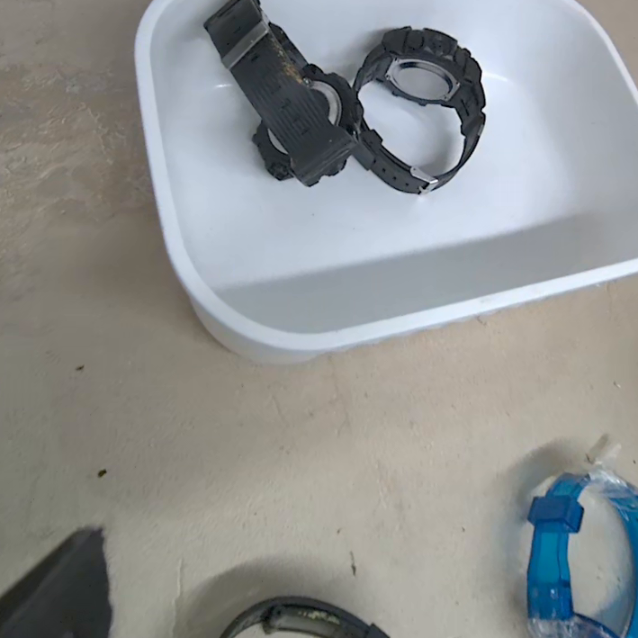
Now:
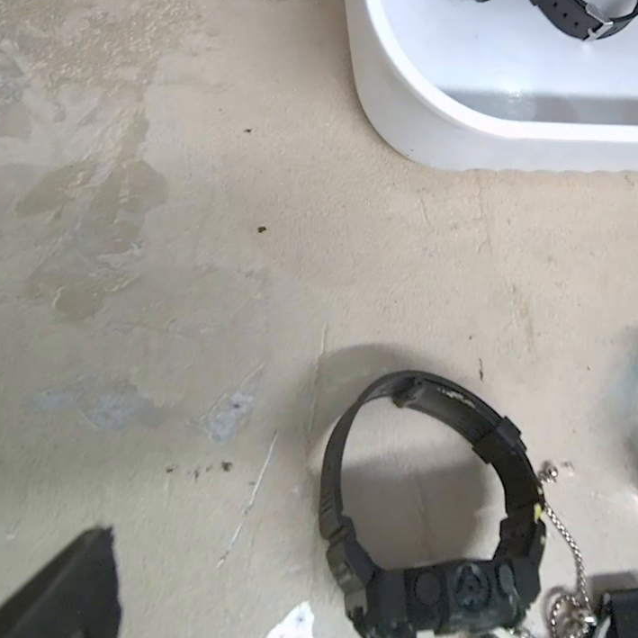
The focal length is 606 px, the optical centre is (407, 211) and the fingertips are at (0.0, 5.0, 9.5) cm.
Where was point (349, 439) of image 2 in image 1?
out of view
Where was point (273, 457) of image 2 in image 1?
out of view
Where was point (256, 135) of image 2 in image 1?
[89, 370]
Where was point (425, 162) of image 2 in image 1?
[268, 360]
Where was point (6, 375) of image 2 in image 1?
out of view
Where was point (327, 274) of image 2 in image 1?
[179, 503]
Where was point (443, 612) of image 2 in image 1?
out of view
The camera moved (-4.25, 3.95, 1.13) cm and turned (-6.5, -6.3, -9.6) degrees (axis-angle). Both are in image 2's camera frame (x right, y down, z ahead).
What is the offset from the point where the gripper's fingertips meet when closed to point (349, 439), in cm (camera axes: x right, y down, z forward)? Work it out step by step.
Match in image 1: out of view, so can't triangulate
Depth by eye ≈ 21.8 cm
Right of the camera ≈ -2.1 cm
Down from the camera ≈ 7.7 cm
Offset = (right, down, depth) − fingertips = (-2.1, 7.7, 21.8) − (0.0, 5.0, 9.5) = (-2.1, 2.7, 12.3) cm
Would closing now pinch that exact spot? no
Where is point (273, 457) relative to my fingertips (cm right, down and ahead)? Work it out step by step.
Match in image 1: out of view, so can't triangulate
Depth by eye ≈ 20.8 cm
Right of the camera ≈ -4.6 cm
Down from the camera ≈ 7.9 cm
Offset = (right, down, depth) − fingertips = (-4.6, 7.9, 20.8) − (0.0, 5.0, 9.5) = (-4.6, 2.9, 11.3) cm
Would closing now pinch that exact spot? no
